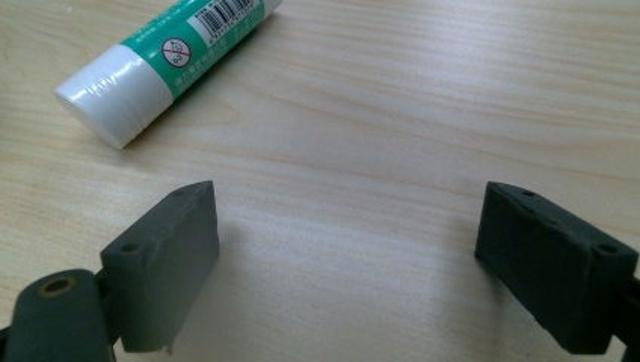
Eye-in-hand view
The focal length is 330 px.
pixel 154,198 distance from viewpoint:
11 cm
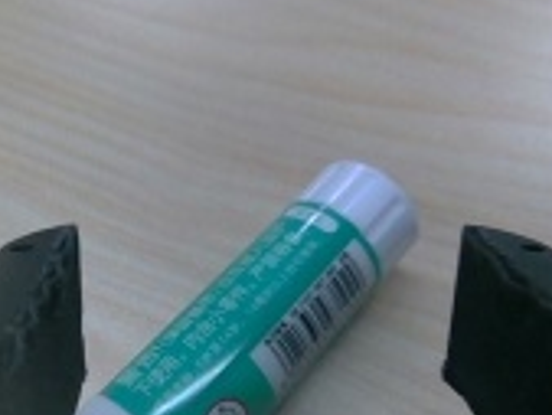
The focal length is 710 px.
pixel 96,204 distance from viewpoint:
17 cm
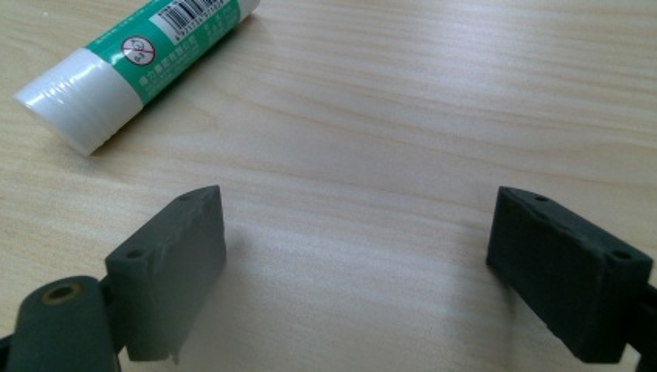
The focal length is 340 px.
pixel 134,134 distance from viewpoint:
12 cm
